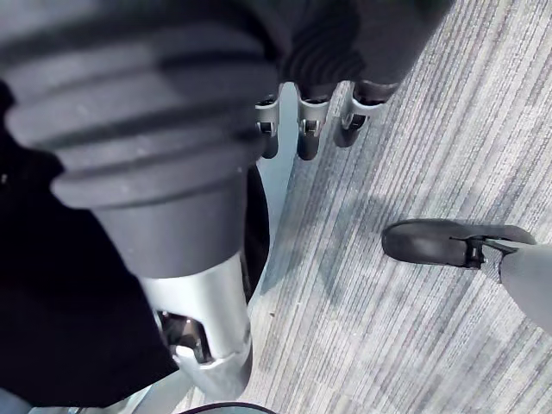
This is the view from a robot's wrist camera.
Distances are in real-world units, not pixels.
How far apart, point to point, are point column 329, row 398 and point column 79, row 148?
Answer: It's about 0.653 meters.
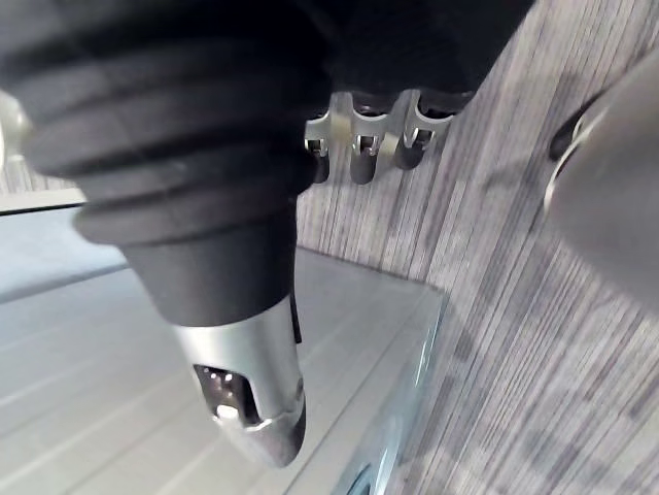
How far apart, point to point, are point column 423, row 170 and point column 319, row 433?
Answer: It's about 0.485 meters.
